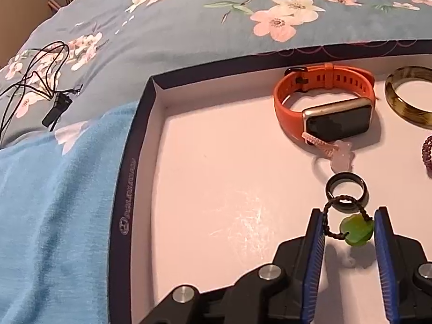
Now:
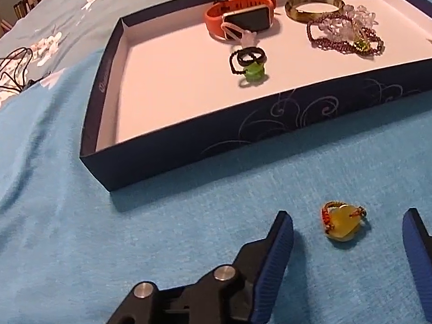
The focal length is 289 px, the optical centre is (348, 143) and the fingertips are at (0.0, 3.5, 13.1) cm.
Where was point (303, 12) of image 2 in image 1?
[412, 108]
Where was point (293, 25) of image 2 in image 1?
[397, 122]
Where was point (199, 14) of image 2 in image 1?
[264, 83]
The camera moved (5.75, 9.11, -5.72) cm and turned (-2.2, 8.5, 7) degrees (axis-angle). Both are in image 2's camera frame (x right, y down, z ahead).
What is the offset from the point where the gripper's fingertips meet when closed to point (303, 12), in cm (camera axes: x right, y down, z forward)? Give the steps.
Same point in image 1: (412, 108)
Lens distortion: too large to triangulate
Depth by eye ≈ 24.7 cm
Right of the camera ≈ -4.2 cm
Down from the camera ≈ -12.1 cm
From the fingertips = (right, down, depth) - fingertips = (-4.2, -12.1, 24.7) - (0.0, 3.5, 13.1) = (-4.2, -15.6, 11.6) cm
Would the fingertips close on that exact spot? no
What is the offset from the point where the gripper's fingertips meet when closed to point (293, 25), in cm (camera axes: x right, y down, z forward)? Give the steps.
Same point in image 1: (397, 122)
Lens distortion: too large to triangulate
Depth by eye ≈ 24.9 cm
Right of the camera ≈ -5.1 cm
Down from the camera ≈ -11.0 cm
From the fingertips = (right, down, depth) - fingertips = (-5.1, -11.0, 24.9) - (0.0, 3.5, 13.1) = (-5.1, -14.5, 11.8) cm
Would the fingertips close on that exact spot? no
